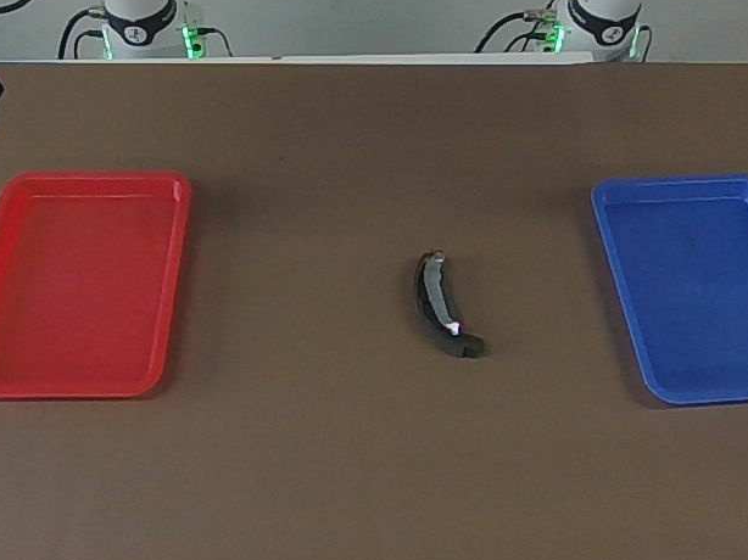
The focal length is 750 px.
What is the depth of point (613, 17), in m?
1.284
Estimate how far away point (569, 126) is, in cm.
117.6
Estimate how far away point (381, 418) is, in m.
0.900
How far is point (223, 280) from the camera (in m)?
1.003
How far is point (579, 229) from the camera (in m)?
1.064
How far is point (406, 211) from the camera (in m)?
1.077
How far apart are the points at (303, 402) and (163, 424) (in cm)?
16.7
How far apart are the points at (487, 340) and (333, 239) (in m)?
0.254
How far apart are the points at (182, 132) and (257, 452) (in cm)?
51.6
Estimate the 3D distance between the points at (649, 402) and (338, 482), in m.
0.390
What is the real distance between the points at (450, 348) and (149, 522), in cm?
40.0
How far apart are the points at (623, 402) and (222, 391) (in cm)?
49.2
